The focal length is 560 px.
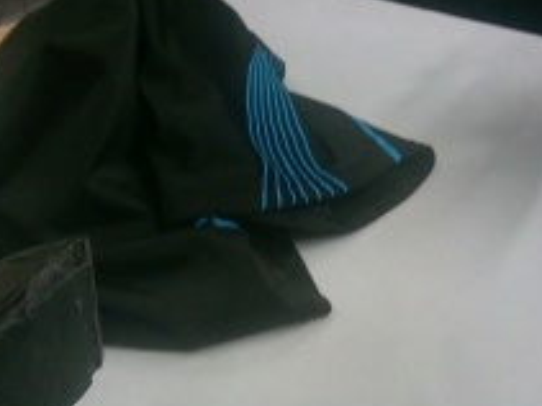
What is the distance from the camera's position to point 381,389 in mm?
231

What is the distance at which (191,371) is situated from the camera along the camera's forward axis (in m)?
0.240

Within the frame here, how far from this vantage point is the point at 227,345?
0.250 m

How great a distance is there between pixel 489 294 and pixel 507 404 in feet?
0.211

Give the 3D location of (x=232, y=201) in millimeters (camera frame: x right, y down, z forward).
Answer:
(-18, 0, 267)

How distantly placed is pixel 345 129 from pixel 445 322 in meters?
0.146

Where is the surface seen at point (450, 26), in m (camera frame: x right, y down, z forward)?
(0.181, -0.176, 0.557)

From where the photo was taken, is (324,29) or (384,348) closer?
(384,348)

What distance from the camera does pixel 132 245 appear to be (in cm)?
24.9

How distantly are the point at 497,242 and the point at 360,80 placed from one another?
0.205m

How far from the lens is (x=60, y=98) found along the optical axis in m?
0.260

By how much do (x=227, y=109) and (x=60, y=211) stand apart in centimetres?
9.1

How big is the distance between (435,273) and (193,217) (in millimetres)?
127

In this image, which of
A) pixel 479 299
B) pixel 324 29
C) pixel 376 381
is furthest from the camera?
pixel 324 29

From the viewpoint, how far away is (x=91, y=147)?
0.256 metres

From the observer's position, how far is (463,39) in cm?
53.0

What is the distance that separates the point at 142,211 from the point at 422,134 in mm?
217

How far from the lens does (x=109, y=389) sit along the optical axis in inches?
9.21

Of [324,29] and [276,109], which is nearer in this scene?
[276,109]

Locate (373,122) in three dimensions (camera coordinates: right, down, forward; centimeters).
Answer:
(7.6, -5.9, 40.8)

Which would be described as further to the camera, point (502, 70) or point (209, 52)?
point (502, 70)

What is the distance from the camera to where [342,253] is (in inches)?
11.74

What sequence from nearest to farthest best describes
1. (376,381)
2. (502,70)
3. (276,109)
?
1. (376,381)
2. (276,109)
3. (502,70)
